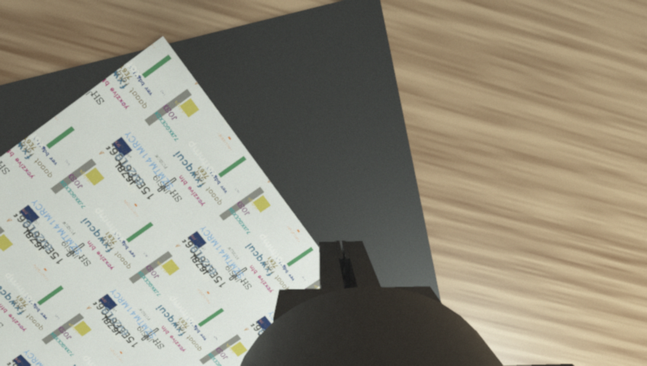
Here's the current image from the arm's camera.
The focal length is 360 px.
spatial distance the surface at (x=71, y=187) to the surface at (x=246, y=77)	131 millimetres
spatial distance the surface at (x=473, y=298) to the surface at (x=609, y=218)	109 millimetres
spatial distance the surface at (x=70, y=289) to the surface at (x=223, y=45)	188 millimetres
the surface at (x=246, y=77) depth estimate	223 millimetres
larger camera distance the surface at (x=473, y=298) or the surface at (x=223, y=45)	The surface at (x=473, y=298)
